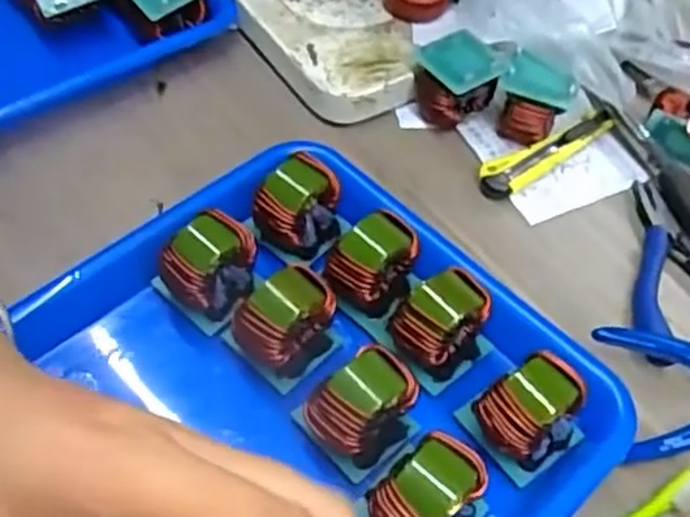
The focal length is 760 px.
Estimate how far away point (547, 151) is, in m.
0.47
